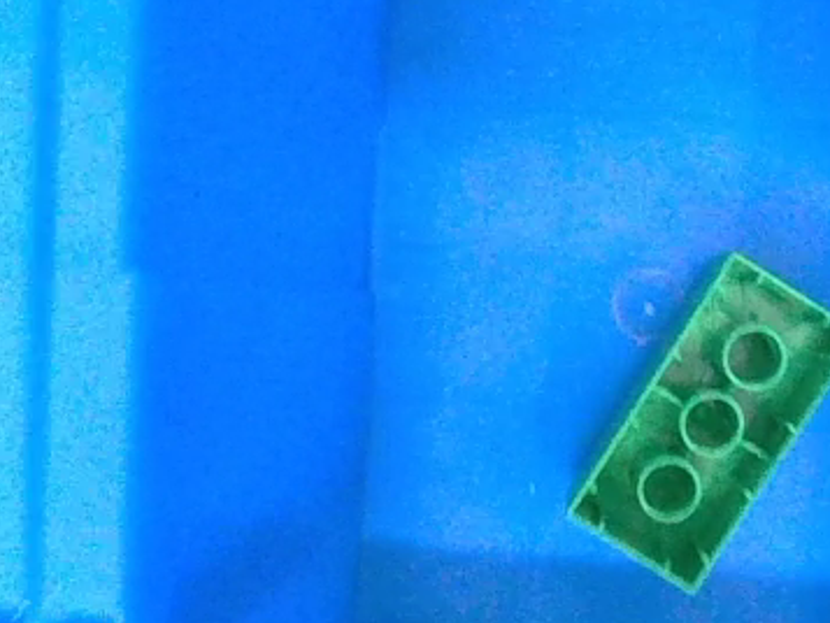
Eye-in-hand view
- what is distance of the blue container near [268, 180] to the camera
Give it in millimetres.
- 141 mm
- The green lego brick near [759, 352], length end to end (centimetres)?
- 6.4 cm
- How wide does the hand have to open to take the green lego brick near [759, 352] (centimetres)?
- 3.1 cm
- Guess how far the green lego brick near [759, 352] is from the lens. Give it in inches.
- 7.5 in
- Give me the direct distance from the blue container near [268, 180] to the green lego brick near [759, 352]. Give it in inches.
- 4.1 in
